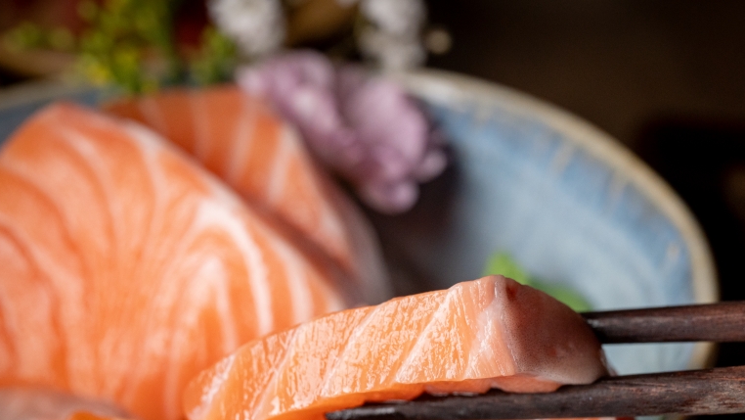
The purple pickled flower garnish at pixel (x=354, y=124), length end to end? Estimated 3.5 centimeters.
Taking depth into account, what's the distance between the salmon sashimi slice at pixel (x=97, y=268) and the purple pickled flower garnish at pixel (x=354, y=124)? Straight line: 5.3 centimeters.
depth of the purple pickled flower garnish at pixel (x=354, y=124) I'd estimate 21.3 centimeters.
